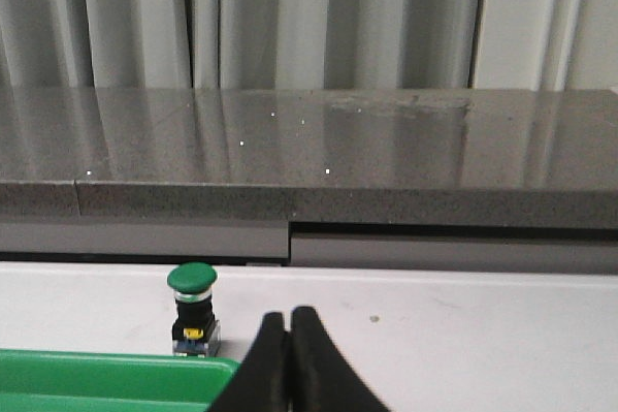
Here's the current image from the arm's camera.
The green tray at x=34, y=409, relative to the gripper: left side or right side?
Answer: From what I can see, left.
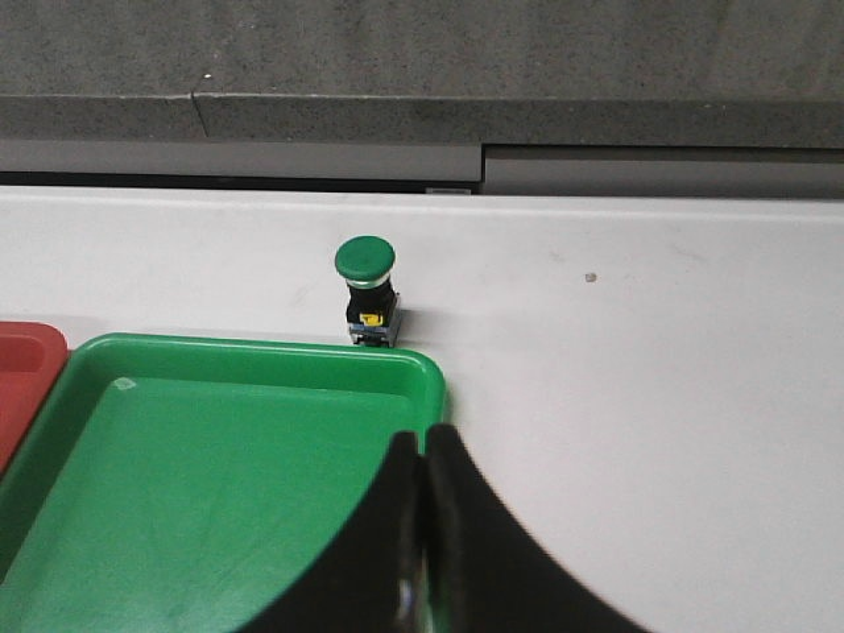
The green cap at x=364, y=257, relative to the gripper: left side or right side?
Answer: From what I can see, left.
